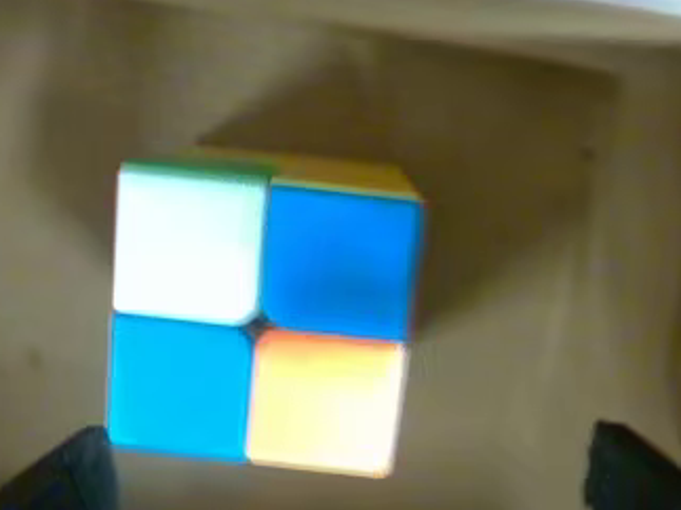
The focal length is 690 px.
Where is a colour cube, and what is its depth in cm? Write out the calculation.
Location: (266, 239)
Edge pixels: (115, 293), (409, 323)
Apparent size = sqrt((409 - 115)**2 + (323 - 293)**2) = 296 px
Physical size ~ 4.9 cm
Depth = focal length * physical size / apparent size = 690 * 4.9 / 296 = 11.4 cm
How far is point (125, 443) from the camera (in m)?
0.118
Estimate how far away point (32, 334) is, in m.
0.170
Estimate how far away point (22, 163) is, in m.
0.162
